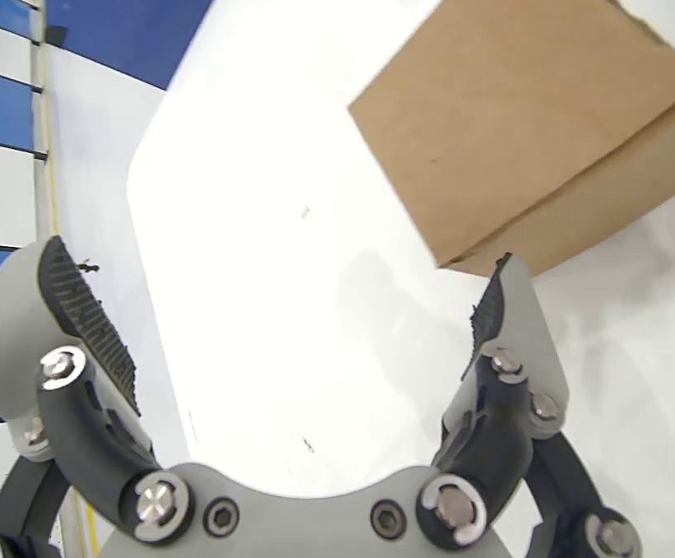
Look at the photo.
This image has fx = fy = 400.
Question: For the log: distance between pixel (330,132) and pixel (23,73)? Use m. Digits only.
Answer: 5.746

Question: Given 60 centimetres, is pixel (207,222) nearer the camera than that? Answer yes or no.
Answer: yes

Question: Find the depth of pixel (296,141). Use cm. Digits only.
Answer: 29.7

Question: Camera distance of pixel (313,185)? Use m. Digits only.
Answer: 0.282

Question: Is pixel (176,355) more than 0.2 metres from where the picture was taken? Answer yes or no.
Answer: yes

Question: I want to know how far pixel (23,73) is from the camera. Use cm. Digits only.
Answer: 402.8

